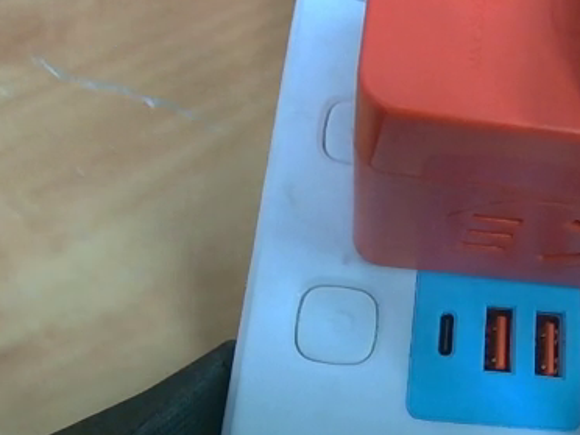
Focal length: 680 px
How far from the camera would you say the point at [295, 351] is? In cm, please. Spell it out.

Twelve centimetres.

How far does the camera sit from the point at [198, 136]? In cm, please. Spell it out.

Eighteen centimetres.

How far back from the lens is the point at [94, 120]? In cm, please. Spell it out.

Seventeen centimetres.

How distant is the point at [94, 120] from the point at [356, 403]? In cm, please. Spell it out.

Ten centimetres.

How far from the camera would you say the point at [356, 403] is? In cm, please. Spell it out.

Twelve centimetres.

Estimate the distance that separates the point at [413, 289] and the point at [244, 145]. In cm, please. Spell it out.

Seven centimetres.

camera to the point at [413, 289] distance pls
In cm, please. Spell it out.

Twelve centimetres.

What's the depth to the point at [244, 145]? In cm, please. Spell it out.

Eighteen centimetres.

